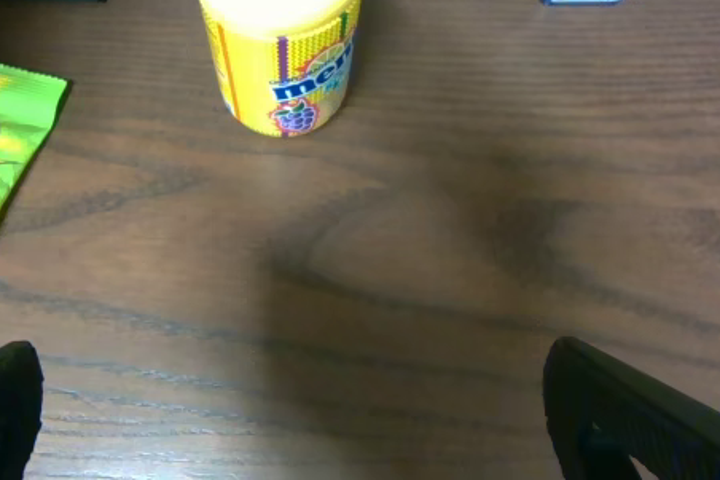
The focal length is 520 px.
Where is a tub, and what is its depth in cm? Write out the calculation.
Pixel: (276, 16)
Edges: (204, 21), (357, 21)
Size in the image = 357 - 204 = 153 px
Physical size ~ 5.0 cm
Distance = focal length * physical size / size in the image = 520 * 5.0 / 153 = 17.0 cm
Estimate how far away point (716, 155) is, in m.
0.222
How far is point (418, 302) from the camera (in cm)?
20.2
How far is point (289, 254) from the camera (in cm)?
21.1
